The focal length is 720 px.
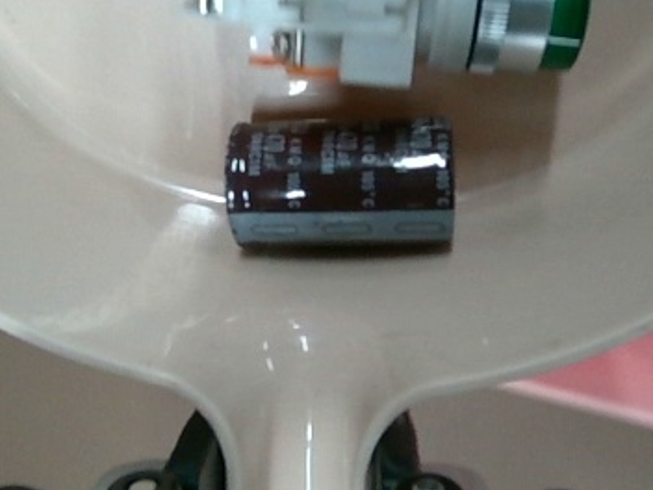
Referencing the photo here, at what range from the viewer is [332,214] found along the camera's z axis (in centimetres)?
17.4

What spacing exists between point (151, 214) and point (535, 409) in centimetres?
30.0

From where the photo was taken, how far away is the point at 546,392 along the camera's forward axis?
320 millimetres

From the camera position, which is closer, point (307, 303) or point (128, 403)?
point (307, 303)

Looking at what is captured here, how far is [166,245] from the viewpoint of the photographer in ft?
0.59

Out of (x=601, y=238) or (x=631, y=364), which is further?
(x=631, y=364)

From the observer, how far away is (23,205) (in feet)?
0.55

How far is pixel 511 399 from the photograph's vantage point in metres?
0.42

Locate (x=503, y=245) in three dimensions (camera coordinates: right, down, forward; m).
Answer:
(0.043, 0.000, 0.175)

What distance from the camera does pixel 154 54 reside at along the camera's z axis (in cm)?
18.5

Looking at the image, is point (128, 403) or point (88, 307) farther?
point (128, 403)

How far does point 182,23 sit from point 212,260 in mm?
61

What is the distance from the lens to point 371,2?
16.2 centimetres

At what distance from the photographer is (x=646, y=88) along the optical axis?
0.17 m

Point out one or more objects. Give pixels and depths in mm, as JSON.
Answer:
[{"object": "dark purplish-black cylinder", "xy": [342, 186], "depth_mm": 172}]

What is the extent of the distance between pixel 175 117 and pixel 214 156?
0.047 feet

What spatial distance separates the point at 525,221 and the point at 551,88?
0.112 feet

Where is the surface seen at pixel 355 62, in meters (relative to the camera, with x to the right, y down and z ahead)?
(0.007, -0.043, 0.168)
